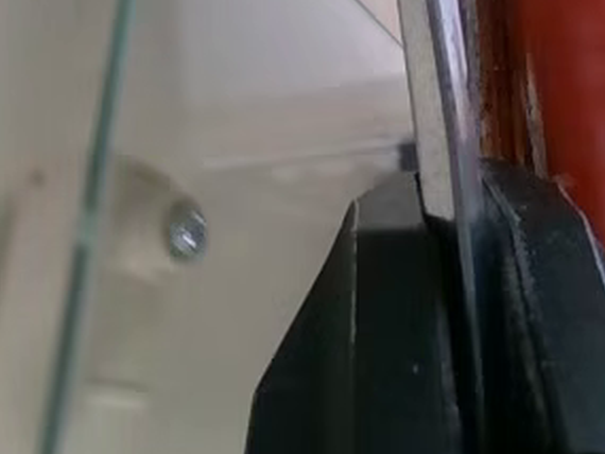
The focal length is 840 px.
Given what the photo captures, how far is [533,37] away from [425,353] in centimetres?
5.7

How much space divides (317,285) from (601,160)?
0.047m

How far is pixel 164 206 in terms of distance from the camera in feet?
0.655

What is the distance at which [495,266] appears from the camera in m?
0.072

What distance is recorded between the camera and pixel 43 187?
17.7cm

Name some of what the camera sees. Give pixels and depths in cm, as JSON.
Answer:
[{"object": "sausage", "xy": [578, 58], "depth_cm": 10.2}]

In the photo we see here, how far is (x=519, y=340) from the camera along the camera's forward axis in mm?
64

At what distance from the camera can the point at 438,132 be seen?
0.237ft

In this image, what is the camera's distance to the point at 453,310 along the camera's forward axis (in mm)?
70

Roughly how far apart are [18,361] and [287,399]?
0.375 feet

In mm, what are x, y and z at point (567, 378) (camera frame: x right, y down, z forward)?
(19, 11, 60)

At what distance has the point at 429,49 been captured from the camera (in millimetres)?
71

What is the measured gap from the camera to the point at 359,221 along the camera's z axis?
0.075m

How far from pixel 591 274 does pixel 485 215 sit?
0.038ft

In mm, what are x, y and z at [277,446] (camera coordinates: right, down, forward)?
(-2, 16, 63)
